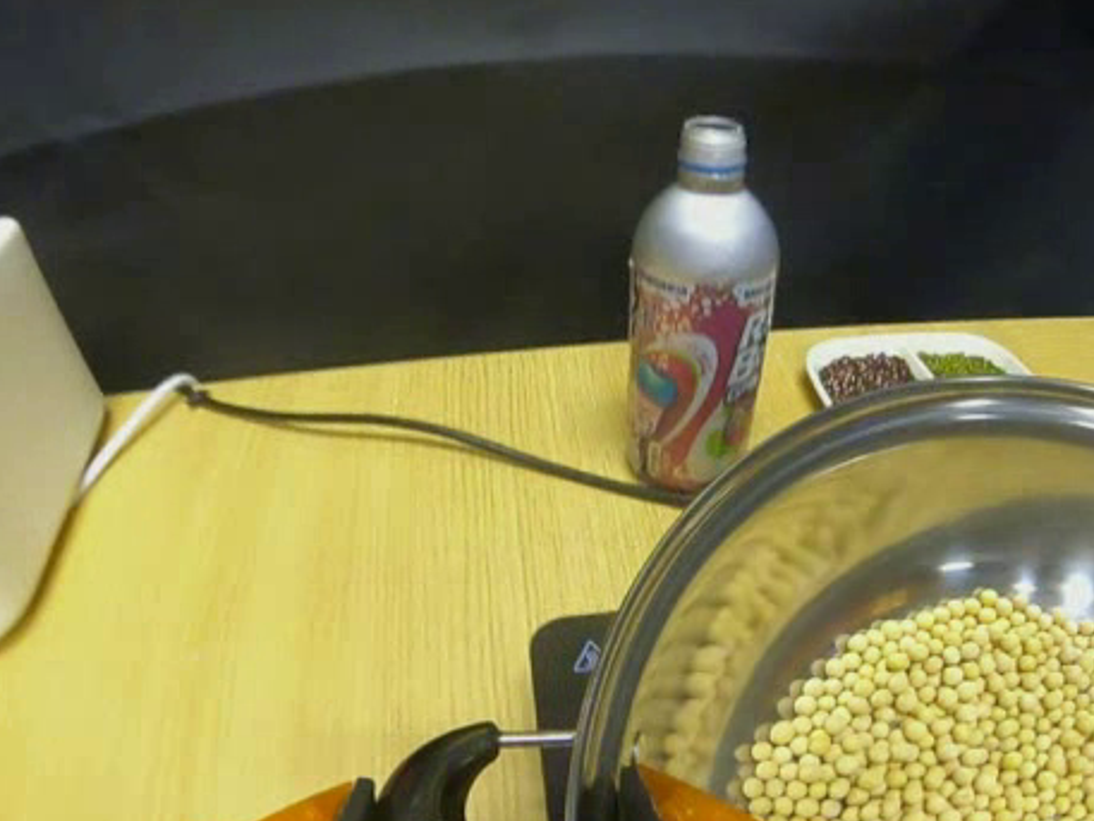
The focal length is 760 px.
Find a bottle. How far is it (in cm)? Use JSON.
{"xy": [709, 238], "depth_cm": 27.0}
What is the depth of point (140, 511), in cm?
37.0
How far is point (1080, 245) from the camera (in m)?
0.510
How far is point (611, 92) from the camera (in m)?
0.479
